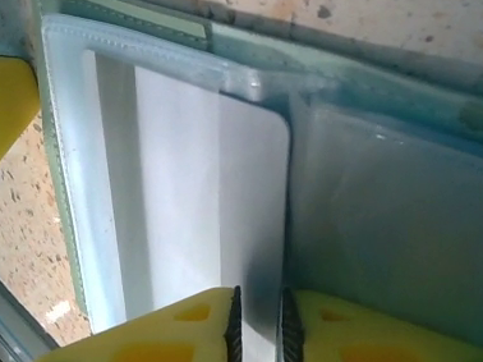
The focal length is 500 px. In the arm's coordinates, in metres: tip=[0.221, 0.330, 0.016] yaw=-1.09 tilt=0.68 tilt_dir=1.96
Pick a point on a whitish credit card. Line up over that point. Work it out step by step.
Whitish credit card: at (210, 198)
Going straight down, the gripper lands at: (274, 302)
Offset right in the image: about -0.018 m
Offset up in the image: about 0.016 m
Image right, in the arm's axes = (cos(yaw), sin(yaw)) = (cos(-1.09), sin(-1.09)) = (0.462, -0.887)
Image up, in the arm's axes = (-sin(yaw), cos(yaw)) = (0.887, 0.462)
Move = offset right * image right + offset up * image up = -0.018 * (0.462, -0.887) + 0.016 * (0.887, 0.462) = (0.006, 0.023) m
New position = tip + move = (0.221, 0.330) + (0.006, 0.023) = (0.227, 0.353) m
Length of the move = sqrt(0.006^2 + 0.023^2) = 0.024 m
Lined up before moving (within 0.02 m)? 0.024 >= 0.02, so no
